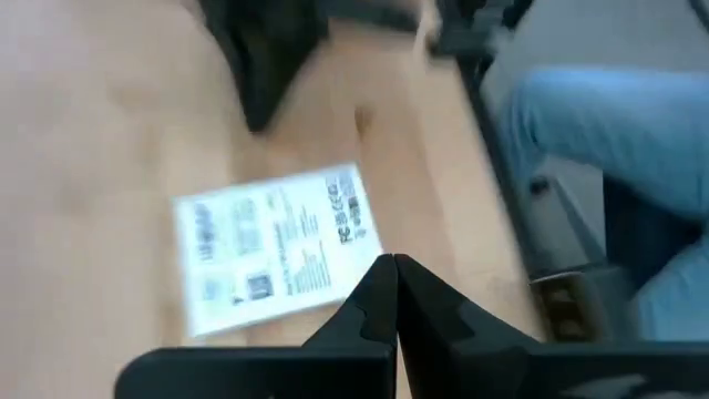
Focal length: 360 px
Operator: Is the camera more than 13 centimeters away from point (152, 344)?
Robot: yes
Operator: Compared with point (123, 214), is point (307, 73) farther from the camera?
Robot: yes
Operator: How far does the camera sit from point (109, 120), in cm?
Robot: Roughly 24.2 centimeters.
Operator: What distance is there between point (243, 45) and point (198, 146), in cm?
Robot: They're about 7.7 centimeters apart.
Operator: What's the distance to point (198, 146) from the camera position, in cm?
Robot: Maybe 24.2 centimeters.
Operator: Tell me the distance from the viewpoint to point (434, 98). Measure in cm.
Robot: Roughly 27.4 centimeters from the viewpoint.
